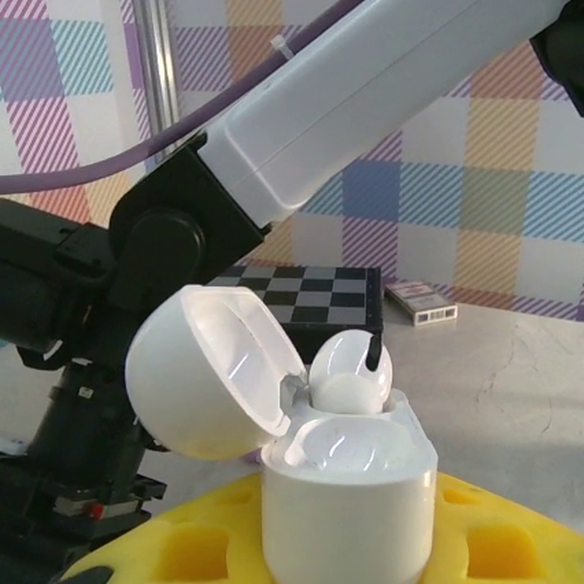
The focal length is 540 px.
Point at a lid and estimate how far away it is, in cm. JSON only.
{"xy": [211, 358], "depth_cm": 5.5}
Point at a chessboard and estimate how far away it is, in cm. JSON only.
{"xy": [318, 302], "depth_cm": 62.2}
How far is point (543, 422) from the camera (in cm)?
48.7
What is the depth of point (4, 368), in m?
0.575
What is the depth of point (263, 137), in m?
0.244
